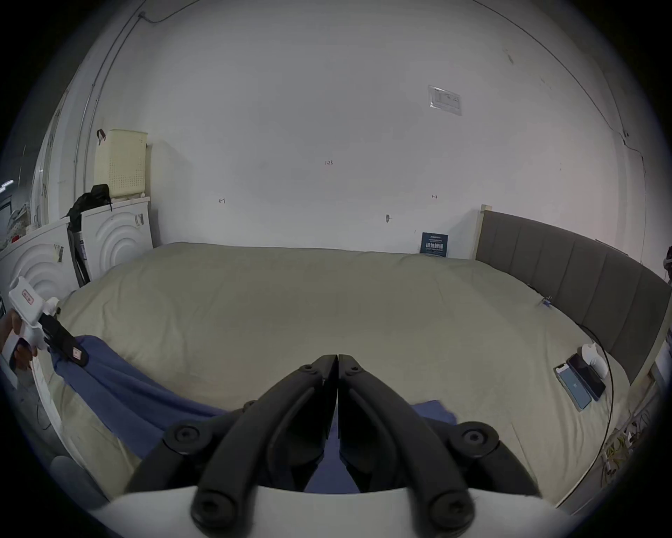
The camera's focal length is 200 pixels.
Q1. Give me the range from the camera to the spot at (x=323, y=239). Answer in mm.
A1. 1085mm

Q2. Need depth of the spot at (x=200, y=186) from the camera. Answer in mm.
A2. 974mm

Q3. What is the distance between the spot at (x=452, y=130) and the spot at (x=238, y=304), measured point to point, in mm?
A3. 1341mm

